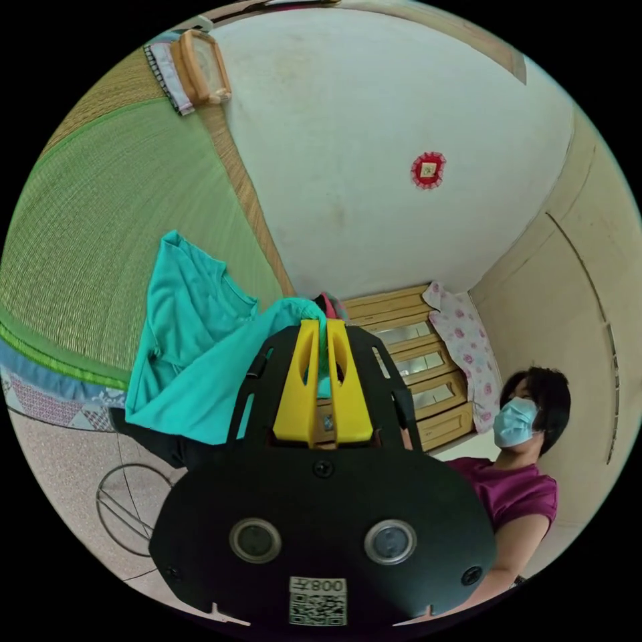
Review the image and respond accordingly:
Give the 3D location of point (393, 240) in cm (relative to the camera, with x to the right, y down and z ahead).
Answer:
(82.6, -100.9, 198.1)

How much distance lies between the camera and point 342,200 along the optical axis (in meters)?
1.429

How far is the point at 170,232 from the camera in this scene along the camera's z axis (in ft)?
1.229

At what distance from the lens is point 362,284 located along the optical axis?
9.053ft

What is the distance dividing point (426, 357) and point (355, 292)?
59.84 inches

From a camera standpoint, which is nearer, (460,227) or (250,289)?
(250,289)

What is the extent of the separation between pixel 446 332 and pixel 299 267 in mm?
2386

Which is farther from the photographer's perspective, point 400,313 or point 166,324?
point 400,313

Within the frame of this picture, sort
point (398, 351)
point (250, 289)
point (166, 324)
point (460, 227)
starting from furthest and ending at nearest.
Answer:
point (398, 351), point (460, 227), point (250, 289), point (166, 324)

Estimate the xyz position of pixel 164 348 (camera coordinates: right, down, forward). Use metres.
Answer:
(-0.333, 0.045, 0.311)

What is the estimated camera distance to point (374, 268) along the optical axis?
8.009 feet

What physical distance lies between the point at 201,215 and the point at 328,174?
111.3 centimetres

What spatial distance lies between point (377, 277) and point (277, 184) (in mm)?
1900

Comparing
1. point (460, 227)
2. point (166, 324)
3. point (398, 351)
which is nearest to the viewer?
point (166, 324)

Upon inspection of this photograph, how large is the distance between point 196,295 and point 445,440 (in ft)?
10.457

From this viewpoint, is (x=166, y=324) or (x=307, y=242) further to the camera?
(x=307, y=242)

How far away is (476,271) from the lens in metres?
2.850

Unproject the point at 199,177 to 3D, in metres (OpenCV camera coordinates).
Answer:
(-0.501, -0.604, 0.516)

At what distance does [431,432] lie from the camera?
7.000ft

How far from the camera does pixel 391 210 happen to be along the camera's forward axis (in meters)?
1.576

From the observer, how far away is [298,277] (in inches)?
91.39

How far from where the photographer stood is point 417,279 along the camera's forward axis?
2.869 meters

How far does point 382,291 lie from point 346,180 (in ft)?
6.726
